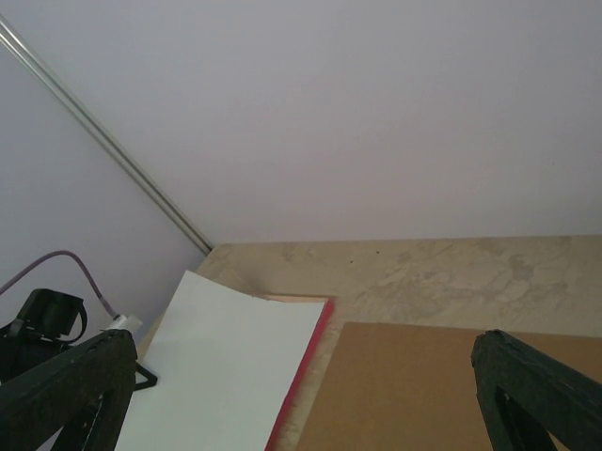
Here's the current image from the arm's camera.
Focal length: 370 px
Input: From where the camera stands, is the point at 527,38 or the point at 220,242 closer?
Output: point at 527,38
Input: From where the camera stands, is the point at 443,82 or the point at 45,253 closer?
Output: point at 443,82
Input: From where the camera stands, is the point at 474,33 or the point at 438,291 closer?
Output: point at 474,33
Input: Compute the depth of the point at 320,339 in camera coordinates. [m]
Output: 0.584
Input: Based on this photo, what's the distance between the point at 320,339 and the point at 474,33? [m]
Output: 0.458
